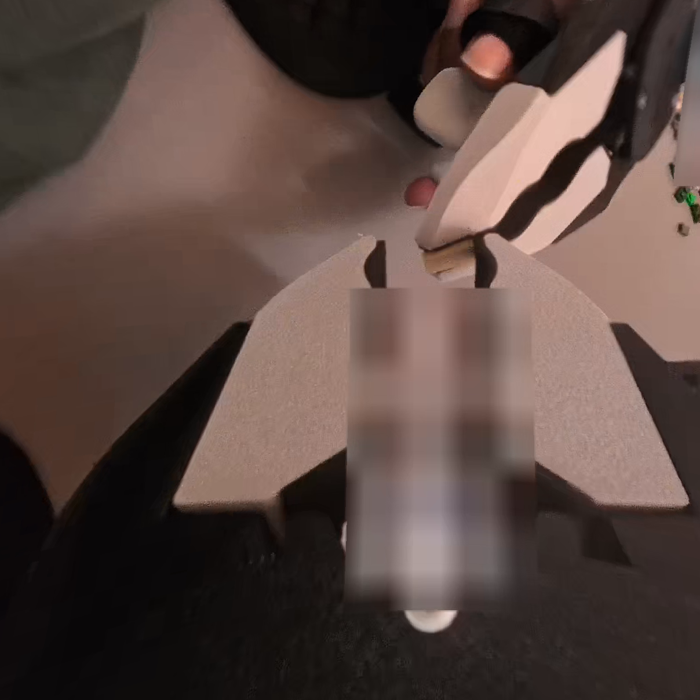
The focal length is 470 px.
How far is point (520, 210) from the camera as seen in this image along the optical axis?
0.476 feet

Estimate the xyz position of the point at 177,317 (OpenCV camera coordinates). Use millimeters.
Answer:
(-68, -18, 210)

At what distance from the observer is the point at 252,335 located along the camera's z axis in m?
0.10

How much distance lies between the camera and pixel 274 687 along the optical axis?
52 millimetres

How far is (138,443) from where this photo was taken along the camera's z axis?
0.263 feet

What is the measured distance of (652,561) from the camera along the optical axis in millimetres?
56

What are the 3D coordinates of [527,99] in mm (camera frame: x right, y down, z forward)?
(51, -72, 117)

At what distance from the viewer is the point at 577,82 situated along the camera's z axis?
118 millimetres

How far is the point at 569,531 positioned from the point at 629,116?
162 mm

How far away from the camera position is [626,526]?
0.195 feet

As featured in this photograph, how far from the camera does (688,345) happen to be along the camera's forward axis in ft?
0.99

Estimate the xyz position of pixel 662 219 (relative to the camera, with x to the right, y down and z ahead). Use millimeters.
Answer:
(234, -98, 301)

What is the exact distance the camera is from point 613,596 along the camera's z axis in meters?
0.05
